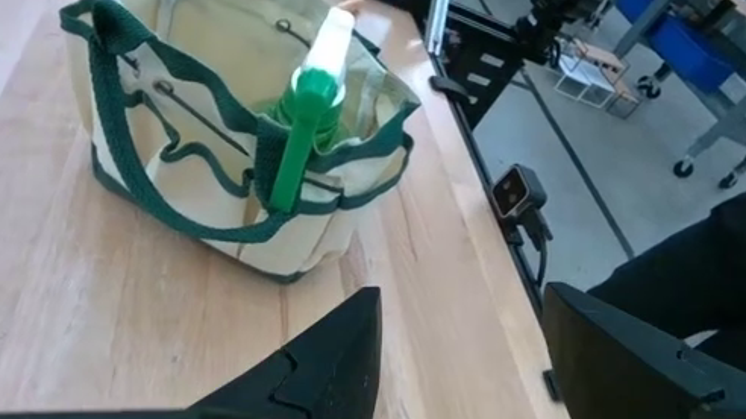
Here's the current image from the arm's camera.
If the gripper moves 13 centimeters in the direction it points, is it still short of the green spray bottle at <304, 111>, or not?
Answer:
No
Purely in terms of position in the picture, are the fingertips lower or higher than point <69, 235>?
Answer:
In the picture, the fingertips appear lower than point <69, 235>.
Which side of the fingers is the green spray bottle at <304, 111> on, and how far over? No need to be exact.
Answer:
5 centimeters to the left to line up with the green spray bottle at <304, 111>.
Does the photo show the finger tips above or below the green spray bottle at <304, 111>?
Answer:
In the photo, the finger tips are below the green spray bottle at <304, 111>.
